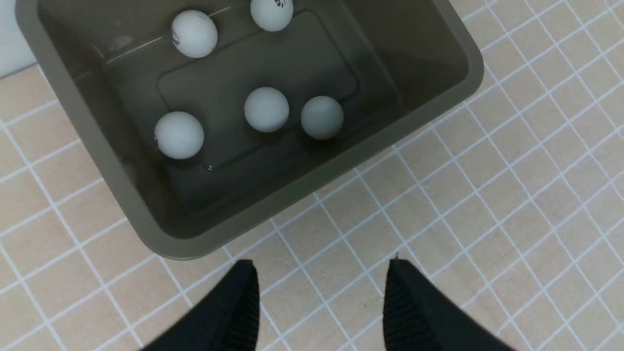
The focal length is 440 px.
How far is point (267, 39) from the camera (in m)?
0.43
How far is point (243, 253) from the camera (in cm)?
39.0
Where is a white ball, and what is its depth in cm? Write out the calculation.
Pixel: (193, 28)
Edge pixels: (172, 34), (217, 34)
Size in pixels = 217 − 172 = 45 px
True size ≈ 3.9 cm
Depth = focal length × true size / size in pixels = 440 × 3.9 / 45 = 38.1 cm
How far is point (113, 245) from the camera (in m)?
0.37
